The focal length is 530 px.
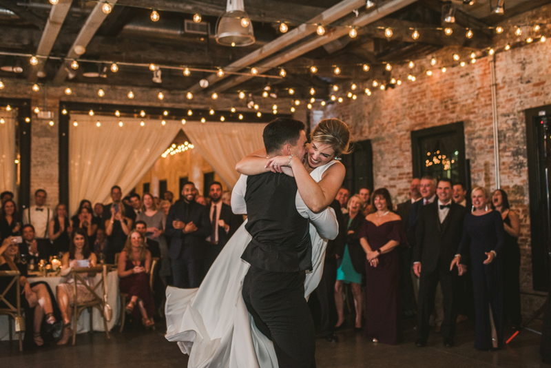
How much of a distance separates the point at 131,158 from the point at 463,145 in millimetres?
5873

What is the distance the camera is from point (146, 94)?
1004 centimetres

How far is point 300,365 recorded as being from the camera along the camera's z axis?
2275 mm

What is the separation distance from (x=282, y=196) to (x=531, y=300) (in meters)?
5.60

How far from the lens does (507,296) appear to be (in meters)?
6.02

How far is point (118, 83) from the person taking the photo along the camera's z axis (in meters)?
9.77

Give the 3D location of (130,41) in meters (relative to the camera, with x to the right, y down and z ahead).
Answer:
(-2.23, -2.19, 8.17)

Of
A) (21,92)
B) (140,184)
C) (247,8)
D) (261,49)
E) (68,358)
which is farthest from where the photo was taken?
(140,184)

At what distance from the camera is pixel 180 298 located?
319 cm

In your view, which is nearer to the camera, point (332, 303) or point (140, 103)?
point (332, 303)

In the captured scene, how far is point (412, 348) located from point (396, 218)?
128 centimetres

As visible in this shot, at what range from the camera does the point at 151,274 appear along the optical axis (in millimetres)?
6711

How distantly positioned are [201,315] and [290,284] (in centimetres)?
86

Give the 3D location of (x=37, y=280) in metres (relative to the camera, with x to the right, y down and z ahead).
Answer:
(-2.54, 1.03, 5.68)

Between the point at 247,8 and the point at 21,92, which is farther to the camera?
the point at 21,92

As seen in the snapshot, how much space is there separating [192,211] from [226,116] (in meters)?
4.22

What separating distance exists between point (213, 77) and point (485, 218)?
5454mm

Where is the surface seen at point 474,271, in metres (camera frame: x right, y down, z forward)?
(1.83, 0.81, 4.91)

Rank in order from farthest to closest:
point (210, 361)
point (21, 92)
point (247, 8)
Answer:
point (21, 92) → point (247, 8) → point (210, 361)

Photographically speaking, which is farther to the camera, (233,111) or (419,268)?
(233,111)

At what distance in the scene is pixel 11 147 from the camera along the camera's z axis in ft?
29.6

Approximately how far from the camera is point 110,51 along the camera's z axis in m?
8.00

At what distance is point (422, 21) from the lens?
686cm
